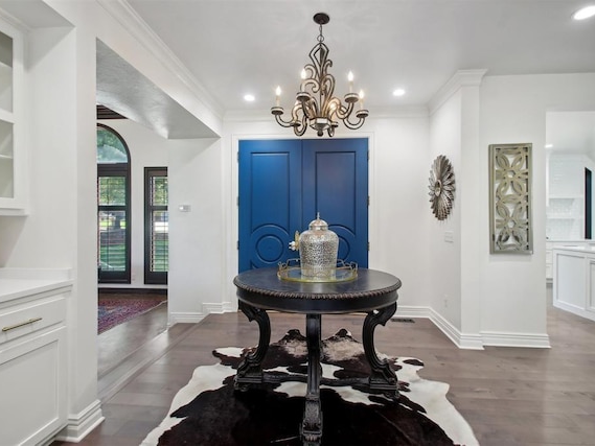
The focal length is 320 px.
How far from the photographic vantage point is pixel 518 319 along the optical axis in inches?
122

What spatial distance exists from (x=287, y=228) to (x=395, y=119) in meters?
1.90

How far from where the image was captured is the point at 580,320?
3.95m

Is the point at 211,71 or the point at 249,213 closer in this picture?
the point at 211,71

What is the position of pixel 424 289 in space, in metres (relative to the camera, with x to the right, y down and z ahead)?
(1.54, 0.82, 3.94)

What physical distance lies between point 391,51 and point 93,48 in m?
2.14

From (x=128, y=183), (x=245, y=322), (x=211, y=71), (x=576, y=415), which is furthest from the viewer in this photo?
(x=128, y=183)

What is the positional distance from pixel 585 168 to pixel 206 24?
24.8ft

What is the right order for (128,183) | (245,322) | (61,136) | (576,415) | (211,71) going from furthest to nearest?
(128,183) → (245,322) → (211,71) → (576,415) → (61,136)

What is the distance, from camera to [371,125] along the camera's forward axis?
398cm

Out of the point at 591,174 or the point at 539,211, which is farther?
the point at 591,174

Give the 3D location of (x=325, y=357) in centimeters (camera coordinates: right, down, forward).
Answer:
(23, 111, 262)

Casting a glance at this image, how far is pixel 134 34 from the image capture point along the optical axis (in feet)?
7.01

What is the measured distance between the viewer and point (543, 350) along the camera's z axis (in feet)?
9.76

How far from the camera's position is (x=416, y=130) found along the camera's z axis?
395cm

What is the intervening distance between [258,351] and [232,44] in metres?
2.31

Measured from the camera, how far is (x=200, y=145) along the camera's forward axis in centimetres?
405

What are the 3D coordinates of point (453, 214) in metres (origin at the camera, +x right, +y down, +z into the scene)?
(1.55, -0.08, 3.23)

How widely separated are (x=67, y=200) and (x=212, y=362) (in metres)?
1.64

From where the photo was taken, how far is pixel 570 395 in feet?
7.13

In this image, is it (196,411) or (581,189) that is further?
(581,189)

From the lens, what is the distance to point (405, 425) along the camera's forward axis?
5.79 feet

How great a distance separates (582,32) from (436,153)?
58.6 inches
